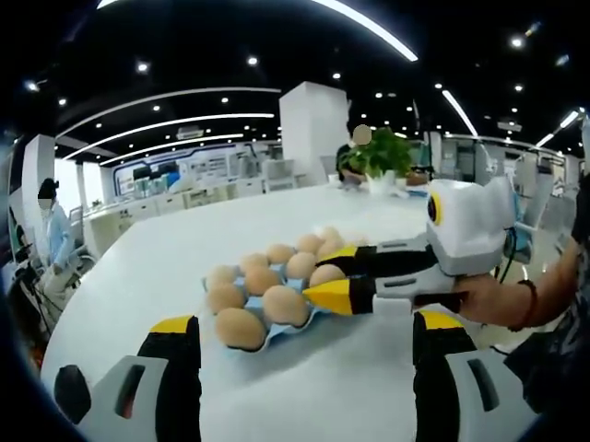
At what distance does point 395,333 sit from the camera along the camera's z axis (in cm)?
16.5

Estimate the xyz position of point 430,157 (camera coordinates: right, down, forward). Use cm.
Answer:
(142.3, -76.5, 174.9)

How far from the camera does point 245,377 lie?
13.0 centimetres

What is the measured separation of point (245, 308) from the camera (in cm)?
17.9

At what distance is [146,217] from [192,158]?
4.020 m

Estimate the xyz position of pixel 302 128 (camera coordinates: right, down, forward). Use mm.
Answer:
(12, -1862, 3434)

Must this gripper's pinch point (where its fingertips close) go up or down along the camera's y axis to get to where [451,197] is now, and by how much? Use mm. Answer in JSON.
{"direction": "up", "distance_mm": 71}

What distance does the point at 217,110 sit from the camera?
422.0 centimetres

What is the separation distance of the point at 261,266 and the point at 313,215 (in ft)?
1.461

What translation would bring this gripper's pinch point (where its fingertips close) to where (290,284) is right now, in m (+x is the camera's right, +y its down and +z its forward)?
(-0.010, 0.015, 0.085)

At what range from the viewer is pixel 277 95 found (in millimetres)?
4009

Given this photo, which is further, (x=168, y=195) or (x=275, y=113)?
(x=275, y=113)

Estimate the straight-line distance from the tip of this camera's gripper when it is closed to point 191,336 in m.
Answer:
0.073

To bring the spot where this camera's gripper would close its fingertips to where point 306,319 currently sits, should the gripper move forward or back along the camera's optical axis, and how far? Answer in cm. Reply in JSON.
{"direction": "forward", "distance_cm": 4.6}

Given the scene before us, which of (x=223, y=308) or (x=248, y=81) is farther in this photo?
(x=248, y=81)

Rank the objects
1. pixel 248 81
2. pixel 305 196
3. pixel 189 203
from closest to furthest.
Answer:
pixel 305 196, pixel 189 203, pixel 248 81

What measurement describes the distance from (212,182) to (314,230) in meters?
2.928

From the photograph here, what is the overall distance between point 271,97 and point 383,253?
5.133 metres

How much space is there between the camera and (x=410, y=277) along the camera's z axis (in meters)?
0.140

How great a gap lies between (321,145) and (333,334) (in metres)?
3.681

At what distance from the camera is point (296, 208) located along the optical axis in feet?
2.521

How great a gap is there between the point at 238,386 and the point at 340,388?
87mm

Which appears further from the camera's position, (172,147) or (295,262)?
(172,147)

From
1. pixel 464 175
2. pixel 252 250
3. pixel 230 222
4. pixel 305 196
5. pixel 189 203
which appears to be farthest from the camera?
pixel 464 175

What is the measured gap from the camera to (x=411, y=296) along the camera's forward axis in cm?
12.6

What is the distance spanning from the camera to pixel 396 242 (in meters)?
0.198

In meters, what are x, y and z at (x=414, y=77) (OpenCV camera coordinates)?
(2.261, -2.983, 2.603)
